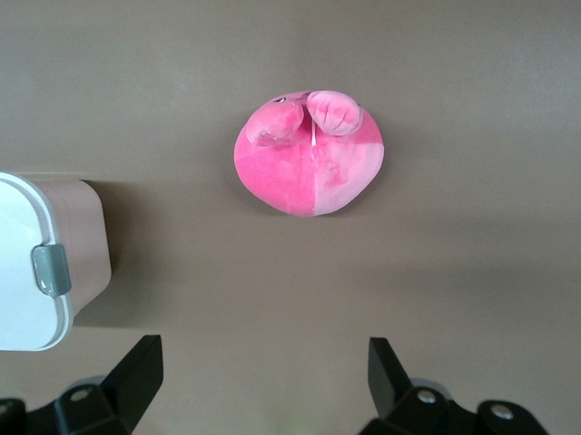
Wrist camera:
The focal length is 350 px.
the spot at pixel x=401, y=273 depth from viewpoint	54.0 centimetres
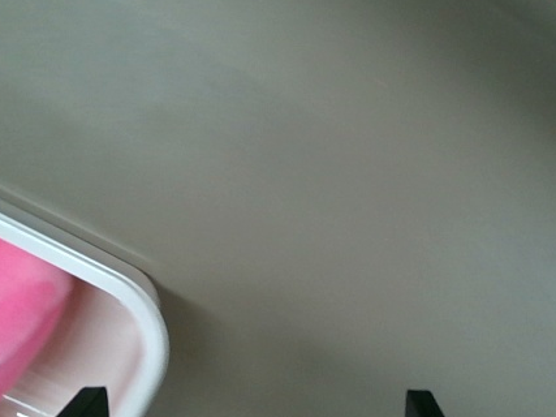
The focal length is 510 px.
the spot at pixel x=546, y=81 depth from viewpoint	50.4 centimetres
